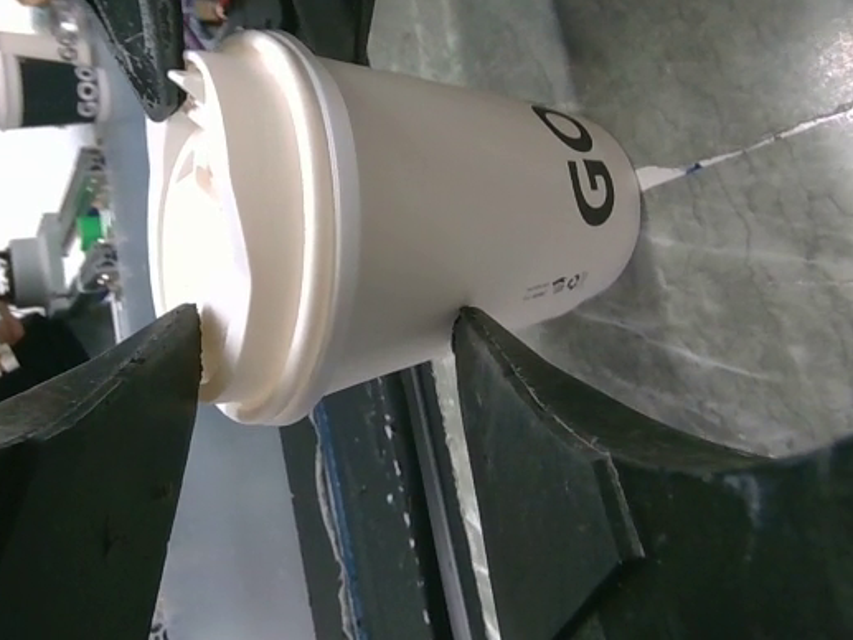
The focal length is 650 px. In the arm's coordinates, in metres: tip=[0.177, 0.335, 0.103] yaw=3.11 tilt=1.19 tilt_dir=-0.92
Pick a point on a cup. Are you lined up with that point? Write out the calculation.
Cup: at (339, 203)
Spot straight below the gripper: (600, 288)
Offset right in the image ≈ 0.026 m (measured parallel to the ground, though from here the point appears left of the landing spot)
Offset up in the image ≈ 0.027 m
Image right, in the arm's axes = (cos(yaw), sin(yaw)) = (cos(3.11), sin(3.11)) = (-1.000, 0.032)
Image up, in the arm's axes = (-sin(yaw), cos(yaw)) = (-0.032, -1.000)
Move = offset right × image right + offset up × image up = 0.026 × (-1.000, 0.032) + 0.027 × (-0.032, -1.000) = (-0.027, -0.026) m
Goal = tip + move = (0.177, 0.335) + (-0.027, -0.026) = (0.150, 0.309) m
Distance to move = √((-0.027)² + (-0.026)²) = 0.037 m
Lined up (within 0.02 m)? 0.037 ≥ 0.02, so no
